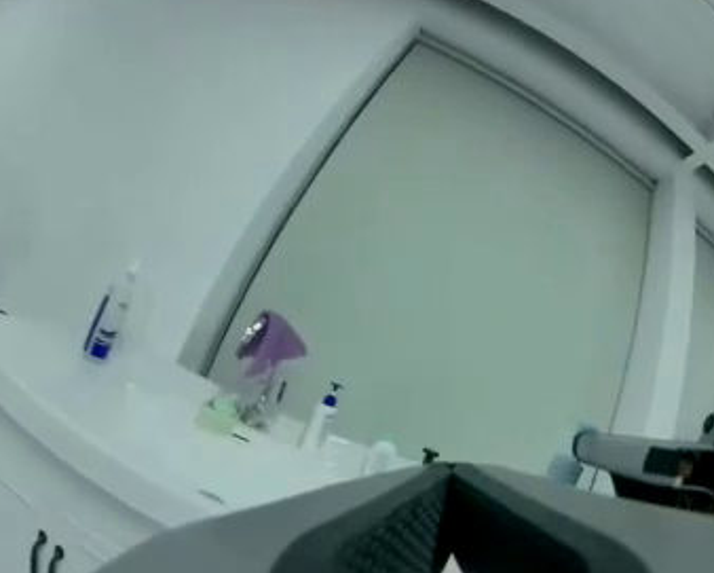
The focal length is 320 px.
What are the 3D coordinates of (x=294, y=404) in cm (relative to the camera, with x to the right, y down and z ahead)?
(-20.6, 36.5, 99.1)

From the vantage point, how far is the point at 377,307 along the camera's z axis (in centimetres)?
107.5

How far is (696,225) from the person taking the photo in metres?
1.260

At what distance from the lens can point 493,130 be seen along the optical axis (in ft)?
4.241

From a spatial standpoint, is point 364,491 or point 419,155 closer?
point 364,491

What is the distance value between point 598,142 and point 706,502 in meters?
1.853

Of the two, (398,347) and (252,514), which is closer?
(252,514)

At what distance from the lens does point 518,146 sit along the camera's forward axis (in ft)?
4.202

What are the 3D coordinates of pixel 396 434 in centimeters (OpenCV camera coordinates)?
(11.0, 48.2, 97.8)

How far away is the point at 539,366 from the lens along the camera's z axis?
3.430 feet

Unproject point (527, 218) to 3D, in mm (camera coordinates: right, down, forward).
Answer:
(695, -299, 1192)

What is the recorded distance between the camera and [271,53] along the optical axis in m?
1.112

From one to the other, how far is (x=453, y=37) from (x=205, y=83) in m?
1.142

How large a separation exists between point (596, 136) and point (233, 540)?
199.4cm

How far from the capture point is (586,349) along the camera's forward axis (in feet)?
3.502

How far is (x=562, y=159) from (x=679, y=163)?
0.783 m

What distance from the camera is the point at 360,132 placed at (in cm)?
124.1

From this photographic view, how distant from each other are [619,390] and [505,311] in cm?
68.4

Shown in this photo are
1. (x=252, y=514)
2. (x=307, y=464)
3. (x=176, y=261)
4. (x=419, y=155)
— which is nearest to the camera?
(x=252, y=514)

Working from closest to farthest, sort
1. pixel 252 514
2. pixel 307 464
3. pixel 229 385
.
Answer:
pixel 252 514, pixel 307 464, pixel 229 385

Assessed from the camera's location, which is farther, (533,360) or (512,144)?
(512,144)

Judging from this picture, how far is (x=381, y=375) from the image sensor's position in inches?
40.27

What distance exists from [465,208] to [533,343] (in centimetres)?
59.8
